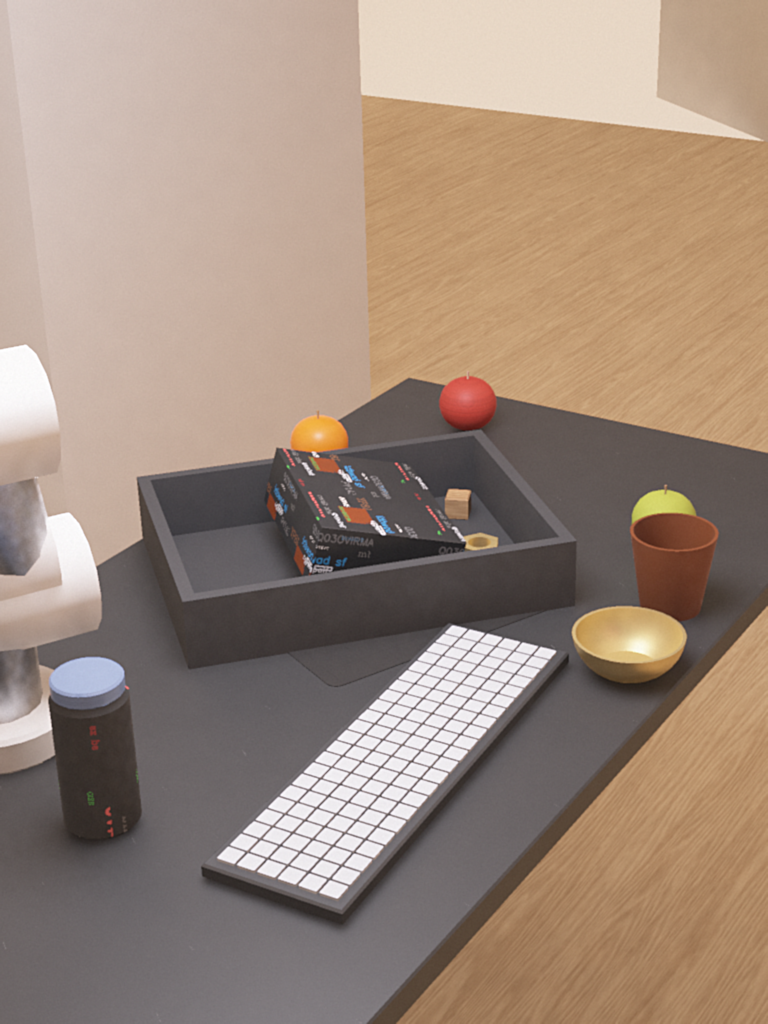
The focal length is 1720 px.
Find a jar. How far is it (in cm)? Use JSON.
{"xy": [94, 748], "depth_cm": 137.8}
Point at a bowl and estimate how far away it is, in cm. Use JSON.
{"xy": [628, 643], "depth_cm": 167.1}
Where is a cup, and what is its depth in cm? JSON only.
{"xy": [673, 570], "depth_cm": 168.8}
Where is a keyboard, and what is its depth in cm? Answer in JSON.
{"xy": [386, 774], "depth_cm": 146.6}
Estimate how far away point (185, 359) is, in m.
2.800
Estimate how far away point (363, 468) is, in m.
1.881
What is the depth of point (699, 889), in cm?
236.0
